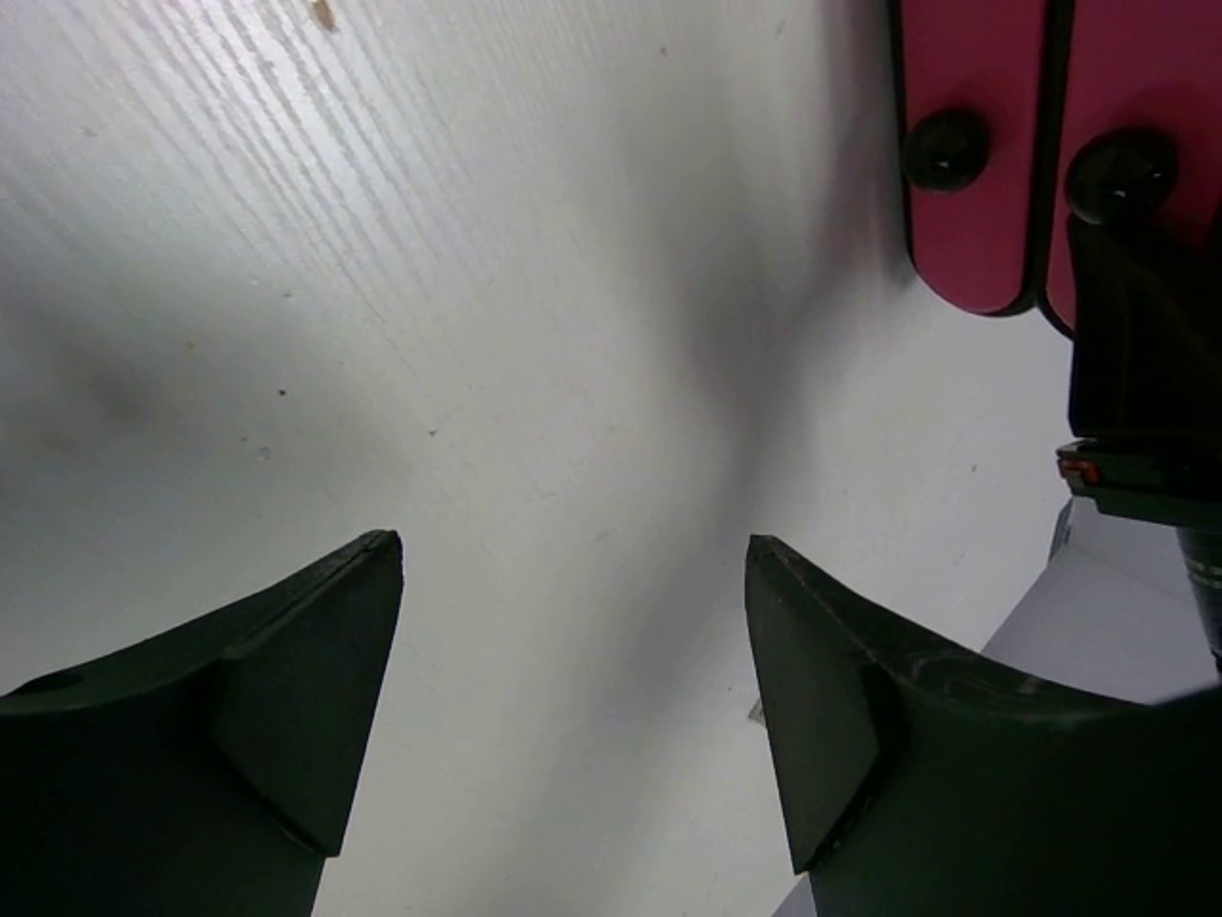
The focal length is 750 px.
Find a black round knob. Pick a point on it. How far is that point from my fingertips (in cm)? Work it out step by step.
Where the fingertips would meet: at (569, 550), depth: about 14.9 cm
Black round knob: at (944, 157), depth: about 27.1 cm
Ahead = object depth - fingertip depth = 27.1 - 14.9 = 12.2 cm
Right of the fingertips: about 13.2 cm
Down from the fingertips: about -12.9 cm
Distance = sqrt(ahead^2 + right^2 + down^2) = sqrt(12.2^2 + 13.2^2 + (-12.9)^2) = 22.1 cm
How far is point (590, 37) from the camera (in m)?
0.204
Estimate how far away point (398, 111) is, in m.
0.180
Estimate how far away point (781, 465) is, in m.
0.371
